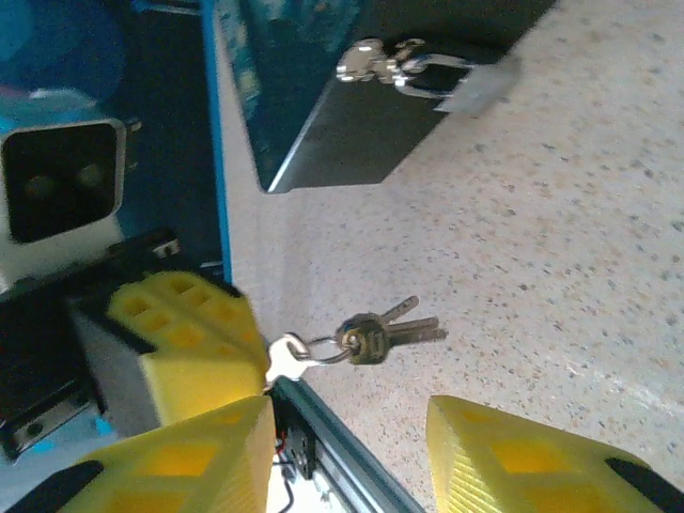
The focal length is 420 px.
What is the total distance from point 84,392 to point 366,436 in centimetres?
25.2

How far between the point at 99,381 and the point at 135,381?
0.029 meters

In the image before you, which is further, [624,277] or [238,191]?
[238,191]

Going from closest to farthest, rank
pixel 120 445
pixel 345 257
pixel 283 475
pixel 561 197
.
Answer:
pixel 120 445, pixel 561 197, pixel 345 257, pixel 283 475

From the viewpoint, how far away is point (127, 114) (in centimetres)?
66.9

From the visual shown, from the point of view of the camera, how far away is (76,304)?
147 millimetres

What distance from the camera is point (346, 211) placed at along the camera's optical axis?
0.343 m

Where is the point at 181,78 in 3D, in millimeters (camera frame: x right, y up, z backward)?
(-272, 306, -696)

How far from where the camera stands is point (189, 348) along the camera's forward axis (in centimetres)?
14.1

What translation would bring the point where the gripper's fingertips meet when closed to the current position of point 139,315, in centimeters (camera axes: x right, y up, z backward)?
(-7.4, 1.5, -5.6)

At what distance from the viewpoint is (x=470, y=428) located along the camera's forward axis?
0.073m

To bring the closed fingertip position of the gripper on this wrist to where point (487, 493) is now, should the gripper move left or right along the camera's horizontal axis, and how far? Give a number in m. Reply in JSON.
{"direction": "right", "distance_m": 0.018}

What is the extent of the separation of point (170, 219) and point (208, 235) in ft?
0.241

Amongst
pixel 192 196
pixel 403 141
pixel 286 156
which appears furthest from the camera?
pixel 192 196

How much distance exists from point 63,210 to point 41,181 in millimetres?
15

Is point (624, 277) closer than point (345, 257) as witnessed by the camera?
Yes

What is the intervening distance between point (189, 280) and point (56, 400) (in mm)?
70

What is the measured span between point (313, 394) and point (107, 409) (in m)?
0.310

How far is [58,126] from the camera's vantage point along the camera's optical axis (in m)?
0.132

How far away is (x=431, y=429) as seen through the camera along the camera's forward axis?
87mm

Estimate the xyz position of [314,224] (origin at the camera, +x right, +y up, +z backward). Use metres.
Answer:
(-0.028, 0.034, -0.401)

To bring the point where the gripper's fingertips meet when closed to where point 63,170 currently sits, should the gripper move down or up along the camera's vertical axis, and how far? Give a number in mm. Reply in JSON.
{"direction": "up", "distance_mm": 65}

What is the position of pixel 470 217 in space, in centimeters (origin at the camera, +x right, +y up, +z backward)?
(6.9, 2.4, -22.7)

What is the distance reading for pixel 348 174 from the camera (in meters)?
0.265

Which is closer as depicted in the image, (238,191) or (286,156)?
(286,156)

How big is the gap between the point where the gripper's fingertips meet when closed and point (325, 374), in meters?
0.342

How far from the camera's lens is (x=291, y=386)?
518 millimetres
